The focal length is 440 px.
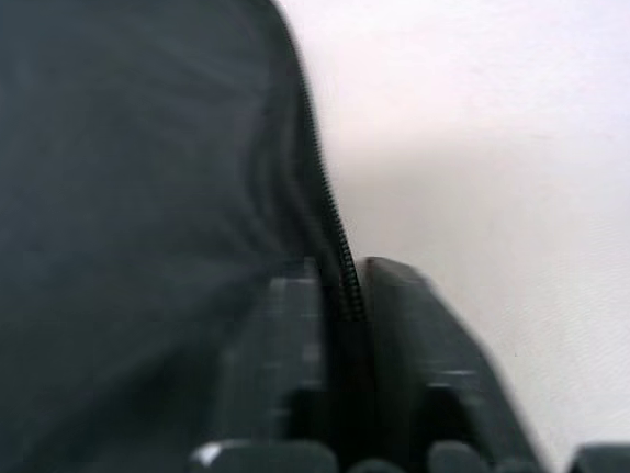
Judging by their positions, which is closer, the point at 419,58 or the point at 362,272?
the point at 362,272

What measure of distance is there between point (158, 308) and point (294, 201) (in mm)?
43

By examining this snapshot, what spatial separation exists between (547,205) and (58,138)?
0.481ft

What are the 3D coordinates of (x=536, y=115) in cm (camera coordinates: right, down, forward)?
(6.5, -3.5, 12.8)

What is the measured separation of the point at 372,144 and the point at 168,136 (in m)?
0.06

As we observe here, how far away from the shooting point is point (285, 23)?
152 mm

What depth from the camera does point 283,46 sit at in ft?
0.47

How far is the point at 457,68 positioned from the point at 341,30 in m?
0.04

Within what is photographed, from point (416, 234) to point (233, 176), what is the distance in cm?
5.1

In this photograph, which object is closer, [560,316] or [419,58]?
[560,316]

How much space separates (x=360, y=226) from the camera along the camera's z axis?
0.362 feet

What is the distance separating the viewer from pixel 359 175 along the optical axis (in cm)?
12.0

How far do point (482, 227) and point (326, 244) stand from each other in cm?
4.1

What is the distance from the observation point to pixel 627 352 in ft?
0.31

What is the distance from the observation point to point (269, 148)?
0.396 ft

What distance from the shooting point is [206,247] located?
110 millimetres

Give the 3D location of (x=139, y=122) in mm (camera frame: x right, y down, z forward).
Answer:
(-55, -36, 135)

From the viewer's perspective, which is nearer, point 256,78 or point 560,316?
point 560,316

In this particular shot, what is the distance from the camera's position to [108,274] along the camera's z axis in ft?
0.37

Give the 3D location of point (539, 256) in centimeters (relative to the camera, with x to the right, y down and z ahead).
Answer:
(5.5, 0.5, 10.7)

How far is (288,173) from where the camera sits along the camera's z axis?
11.6 cm
